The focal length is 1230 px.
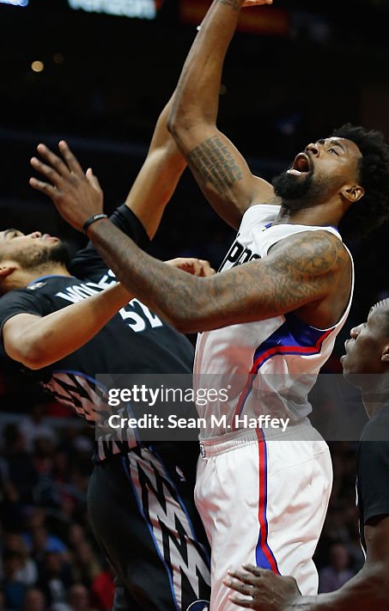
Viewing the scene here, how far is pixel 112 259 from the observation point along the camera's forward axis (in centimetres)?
351

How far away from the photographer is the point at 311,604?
129 inches

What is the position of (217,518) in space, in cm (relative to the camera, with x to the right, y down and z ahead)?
(7, 63, 368)

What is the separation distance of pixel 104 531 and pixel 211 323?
3.55 ft

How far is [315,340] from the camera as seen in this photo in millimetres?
3704

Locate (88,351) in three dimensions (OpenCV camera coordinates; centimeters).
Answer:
(-37, 16, 433)

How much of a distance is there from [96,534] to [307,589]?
3.17 ft

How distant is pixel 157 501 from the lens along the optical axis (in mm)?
4056

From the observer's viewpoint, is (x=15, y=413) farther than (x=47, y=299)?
Yes

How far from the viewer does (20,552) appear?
1115 centimetres

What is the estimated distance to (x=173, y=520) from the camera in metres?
4.02

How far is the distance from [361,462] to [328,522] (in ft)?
34.0

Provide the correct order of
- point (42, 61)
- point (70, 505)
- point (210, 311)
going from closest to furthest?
point (210, 311) → point (70, 505) → point (42, 61)

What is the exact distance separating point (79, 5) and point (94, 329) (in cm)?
1767

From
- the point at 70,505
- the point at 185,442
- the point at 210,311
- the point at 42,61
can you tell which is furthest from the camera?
the point at 42,61

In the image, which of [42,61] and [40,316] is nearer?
[40,316]

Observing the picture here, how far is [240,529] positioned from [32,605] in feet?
23.6

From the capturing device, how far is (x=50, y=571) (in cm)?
1120

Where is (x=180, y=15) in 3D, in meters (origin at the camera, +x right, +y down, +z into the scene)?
(-0.24, -5.14, 21.65)

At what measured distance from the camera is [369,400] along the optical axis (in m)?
3.61

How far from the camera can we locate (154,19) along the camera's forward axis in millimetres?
21415

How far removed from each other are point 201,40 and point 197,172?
435 millimetres

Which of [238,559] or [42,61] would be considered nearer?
[238,559]
